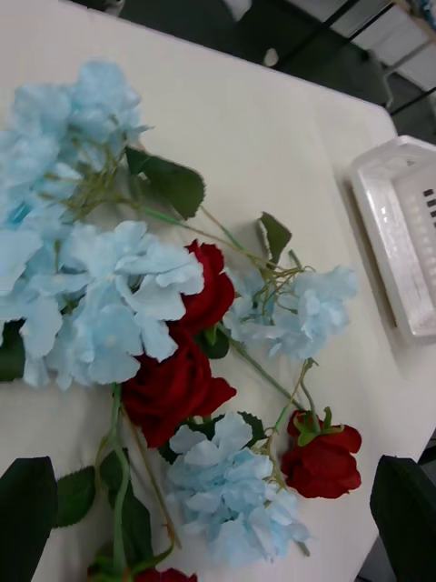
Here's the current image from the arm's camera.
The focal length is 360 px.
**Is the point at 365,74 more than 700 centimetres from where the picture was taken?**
No.

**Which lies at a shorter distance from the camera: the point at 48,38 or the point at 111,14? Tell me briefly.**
I'd say the point at 48,38.

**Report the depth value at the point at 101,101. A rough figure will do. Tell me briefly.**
27 centimetres or so.

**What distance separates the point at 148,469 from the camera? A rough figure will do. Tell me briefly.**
About 30 centimetres.

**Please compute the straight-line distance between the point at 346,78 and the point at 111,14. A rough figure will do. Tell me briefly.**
Straight line: 218 centimetres.

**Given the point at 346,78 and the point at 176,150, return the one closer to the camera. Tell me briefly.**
The point at 176,150 is nearer.

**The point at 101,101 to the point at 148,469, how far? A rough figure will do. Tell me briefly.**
Roughly 30 centimetres.

